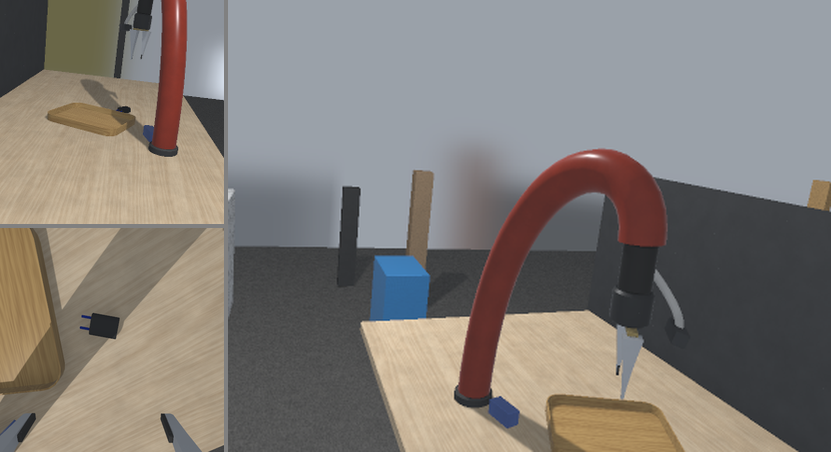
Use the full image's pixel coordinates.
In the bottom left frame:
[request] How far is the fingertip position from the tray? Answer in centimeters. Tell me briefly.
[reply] About 28.6 centimetres from the tray.
